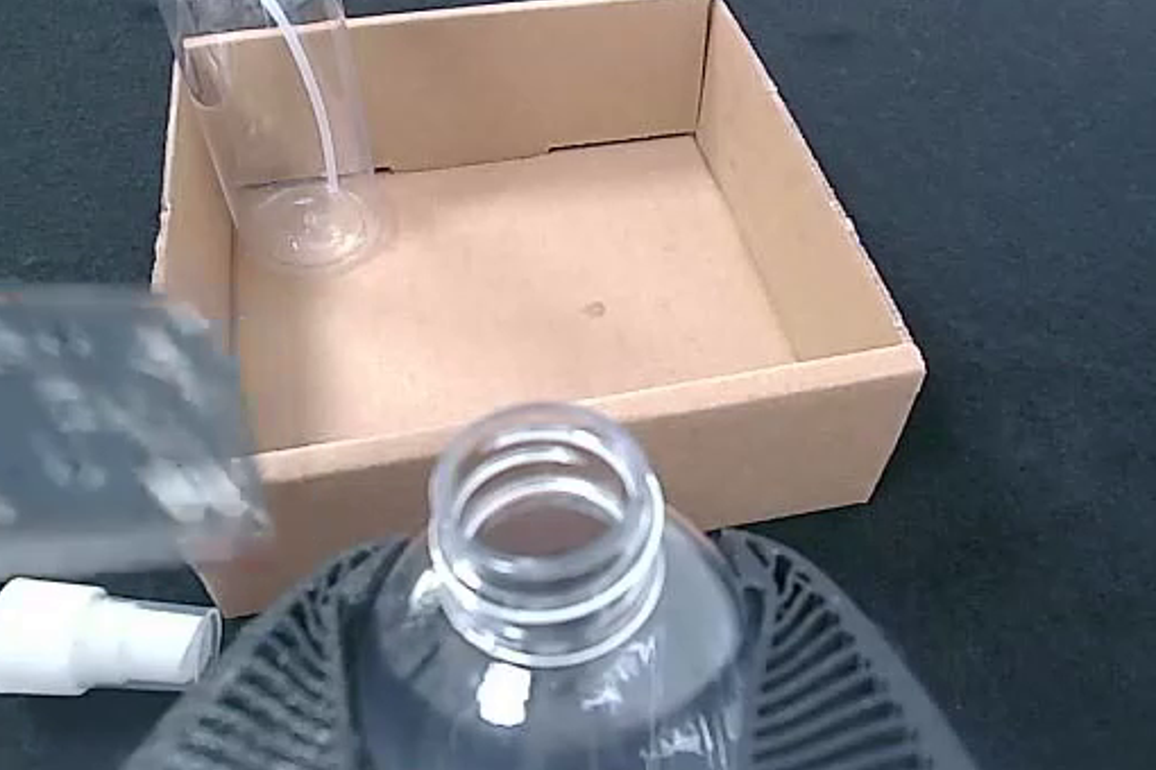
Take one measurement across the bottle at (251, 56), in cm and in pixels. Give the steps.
Actual size ≈ 3.9 cm
Edge pixels: (181, 72), (347, 35)
Size in pixels = √((347 - 181)² + (72 - 35)²) = 170 px
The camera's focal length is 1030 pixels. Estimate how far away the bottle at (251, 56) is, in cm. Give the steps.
Depth = focal length × actual size / size in pixels = 1030 × 3.9 / 170 = 23.6 cm
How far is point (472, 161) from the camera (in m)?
0.301
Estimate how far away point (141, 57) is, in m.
0.324
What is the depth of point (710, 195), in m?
0.292
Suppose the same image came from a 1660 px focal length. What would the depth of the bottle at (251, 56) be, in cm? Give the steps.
Depth = focal length × actual size / size in pixels = 1660 × 3.9 / 170 = 38.1 cm
